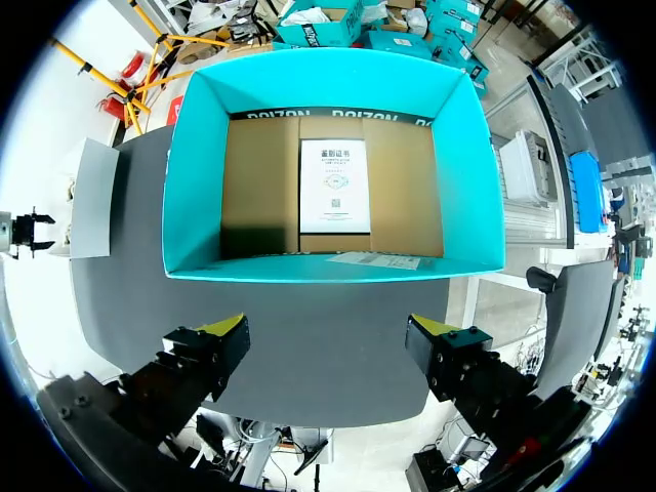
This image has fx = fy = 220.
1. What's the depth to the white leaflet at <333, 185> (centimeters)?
roughly 34.7 centimeters
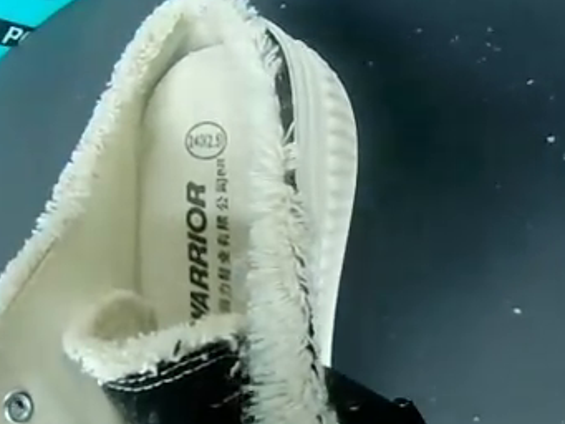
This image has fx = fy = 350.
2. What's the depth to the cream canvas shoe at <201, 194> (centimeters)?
roughly 10.9 centimeters
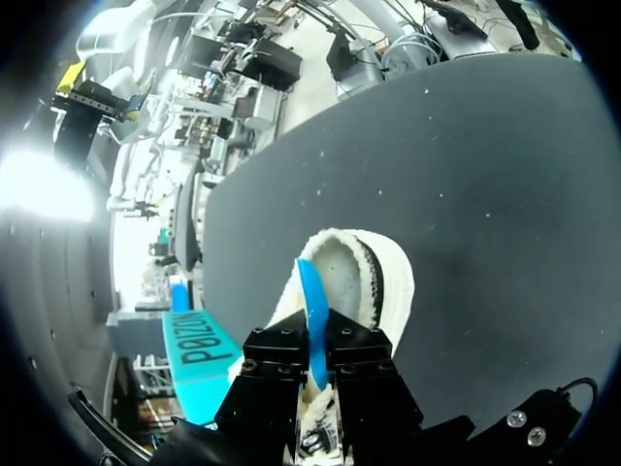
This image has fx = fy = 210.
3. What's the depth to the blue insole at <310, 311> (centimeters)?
roughly 9.9 centimeters
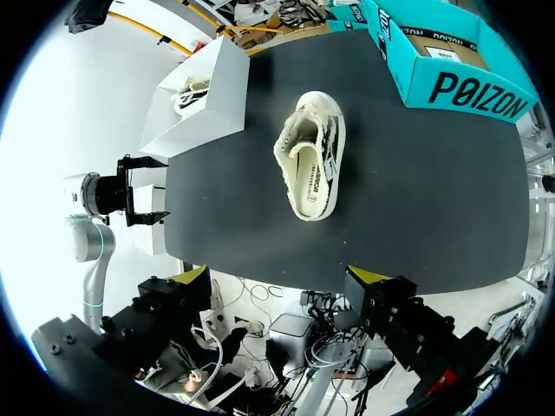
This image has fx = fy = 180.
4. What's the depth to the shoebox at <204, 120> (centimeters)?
roughly 37.1 centimeters
